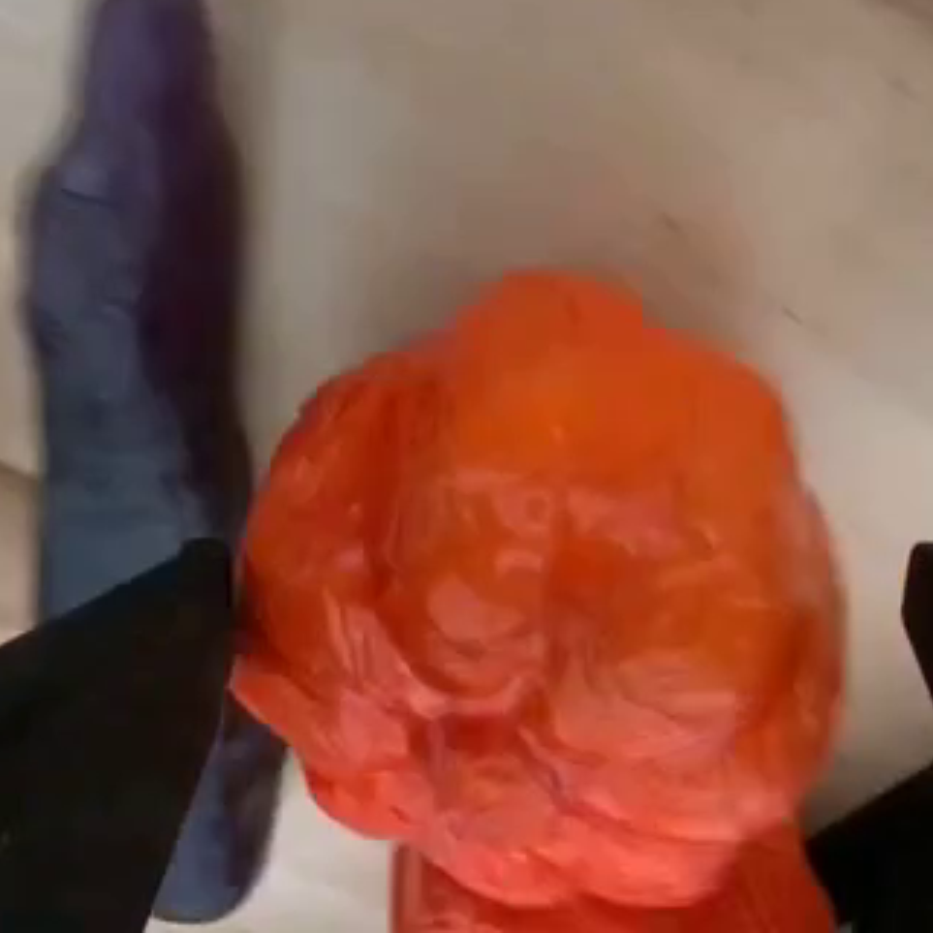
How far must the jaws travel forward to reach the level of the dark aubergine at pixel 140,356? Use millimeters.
Estimated 17 millimeters.

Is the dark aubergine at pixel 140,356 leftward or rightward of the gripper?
My answer: left.

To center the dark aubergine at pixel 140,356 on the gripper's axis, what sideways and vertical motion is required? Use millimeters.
It's 55 millimeters to the left and 22 millimeters up in the gripper's frame.

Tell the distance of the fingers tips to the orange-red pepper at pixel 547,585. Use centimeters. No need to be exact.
2 centimeters, roughly.

